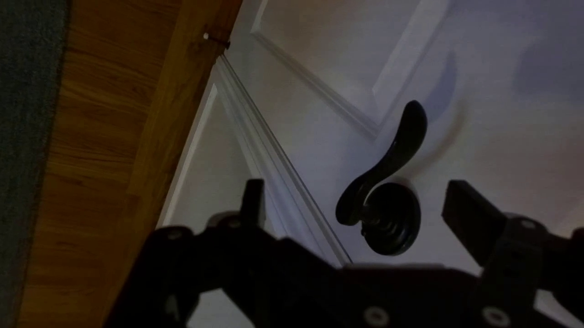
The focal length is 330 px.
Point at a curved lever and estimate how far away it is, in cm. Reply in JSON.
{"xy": [412, 128], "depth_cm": 23.5}
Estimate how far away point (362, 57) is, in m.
0.407
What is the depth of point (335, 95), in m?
0.440
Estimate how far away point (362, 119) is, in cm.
37.8
